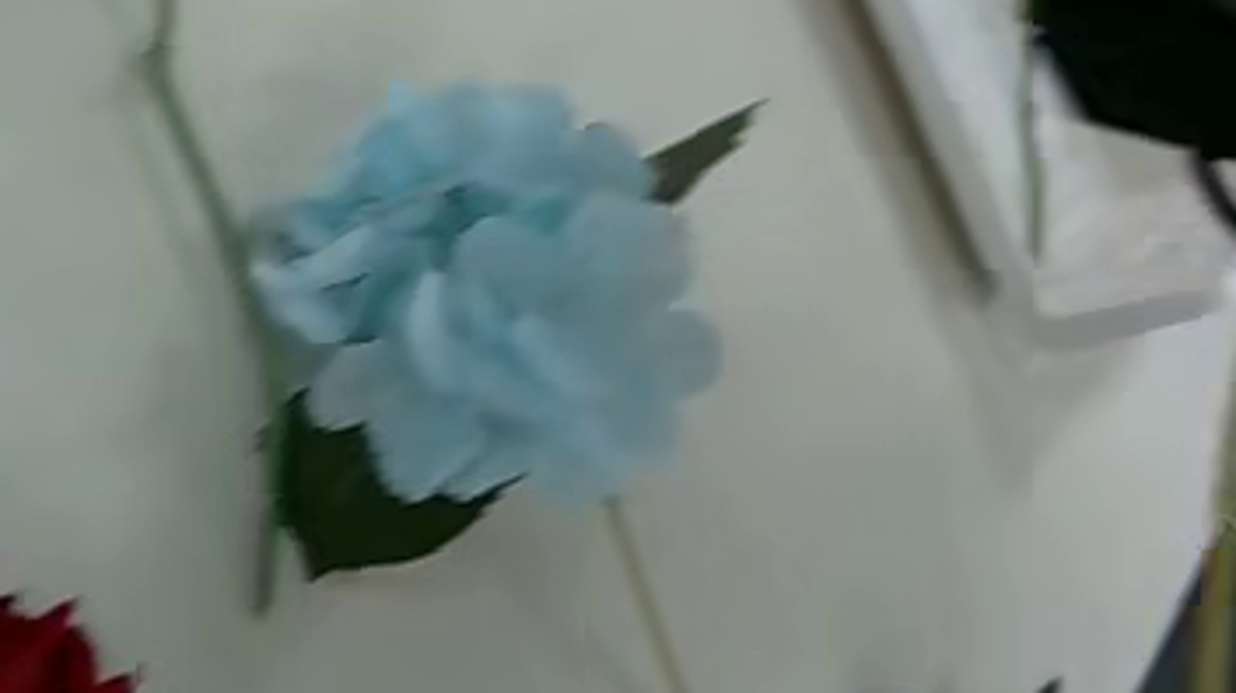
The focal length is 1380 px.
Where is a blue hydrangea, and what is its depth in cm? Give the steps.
Pixel: (477, 288)
Edge pixels: (370, 443), (638, 157)
Apparent span = √((638 − 370)² + (443 − 157)²) = 392 px
True span ≈ 10.7 cm
Depth = focal length × true span ÷ apparent span = 1380 × 10.7 ÷ 392 = 37.7 cm
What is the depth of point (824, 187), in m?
0.656
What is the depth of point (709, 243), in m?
0.585
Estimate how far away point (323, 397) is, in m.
0.385
